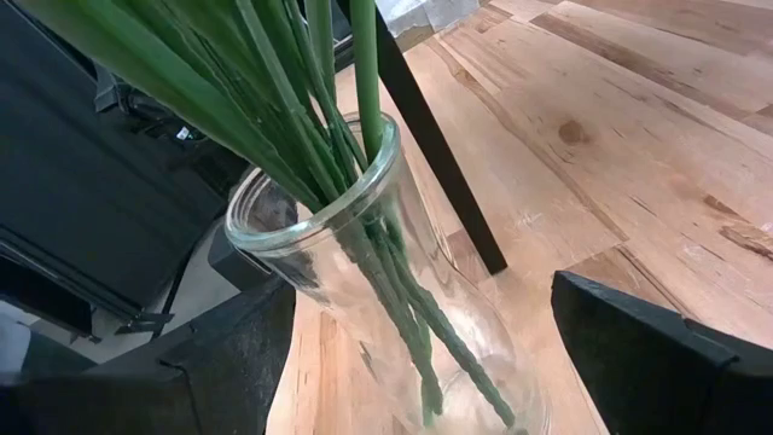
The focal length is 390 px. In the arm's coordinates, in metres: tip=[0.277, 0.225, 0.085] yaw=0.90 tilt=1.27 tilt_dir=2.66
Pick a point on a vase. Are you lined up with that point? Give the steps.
Vase: pixel (358, 255)
Going straight down, the gripper lands at: (431, 284)
Gap right in the image ≈ -0.010 m
Gap up in the image ≈ -0.002 m
Image right, in the arm's axes = (cos(yaw), sin(yaw)) = (cos(0.90), sin(0.90)) = (0.622, 0.783)
Image up, in the arm's axes = (-sin(yaw), cos(yaw)) = (-0.783, 0.622)
Move = gap right * image right + gap up * image up = -0.010 * (0.622, 0.783) + (-0.002) * (-0.783, 0.622) = (-0.005, -0.009) m
Goal = tip + move = (0.277, 0.225) + (-0.005, -0.009) = (0.272, 0.216) m
Distance to move = sqrt((-0.005)^2 + (-0.009)^2) = 0.010 m
Lined up (within 0.02 m)? 0.010 < 0.02, so yes
